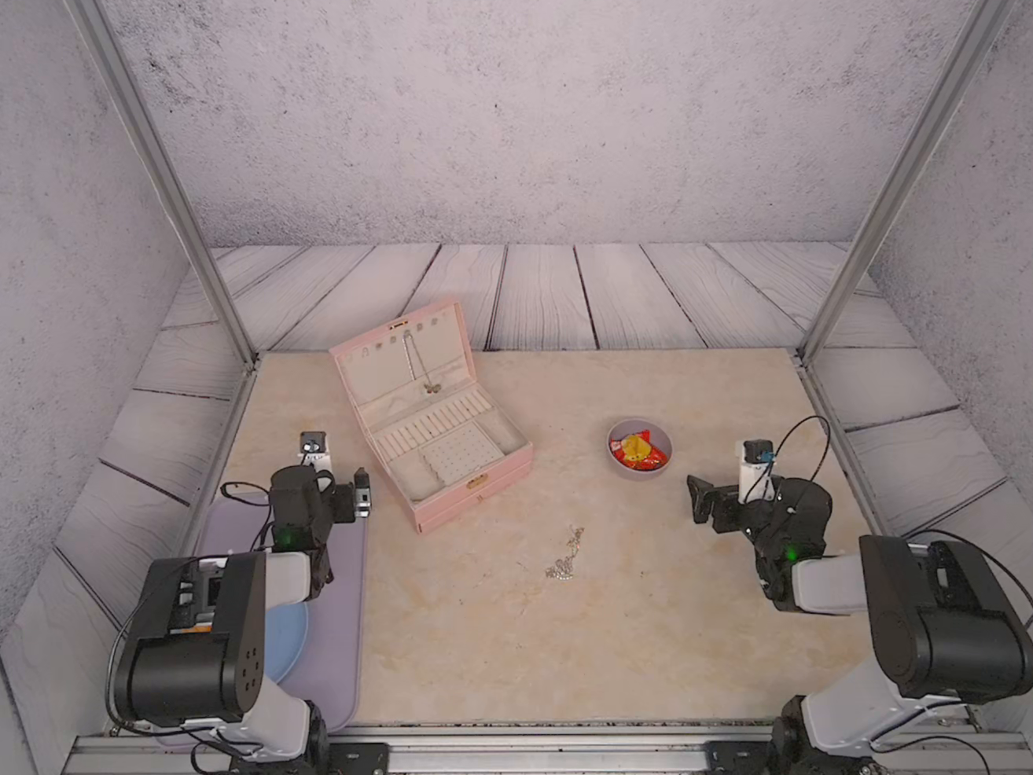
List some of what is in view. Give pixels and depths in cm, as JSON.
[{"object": "silver butterfly necklace", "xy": [408, 337], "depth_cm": 97.8}]
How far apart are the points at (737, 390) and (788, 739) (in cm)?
67.0
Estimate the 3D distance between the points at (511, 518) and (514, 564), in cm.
8.2
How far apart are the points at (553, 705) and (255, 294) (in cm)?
89.7
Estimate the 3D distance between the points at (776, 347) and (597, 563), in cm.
65.9
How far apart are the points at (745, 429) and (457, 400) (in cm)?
53.9
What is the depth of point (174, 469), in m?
1.012
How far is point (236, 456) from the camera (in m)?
1.081
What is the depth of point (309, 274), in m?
1.126
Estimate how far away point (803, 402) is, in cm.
115.8
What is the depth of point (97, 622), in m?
0.808
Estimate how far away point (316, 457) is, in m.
0.835
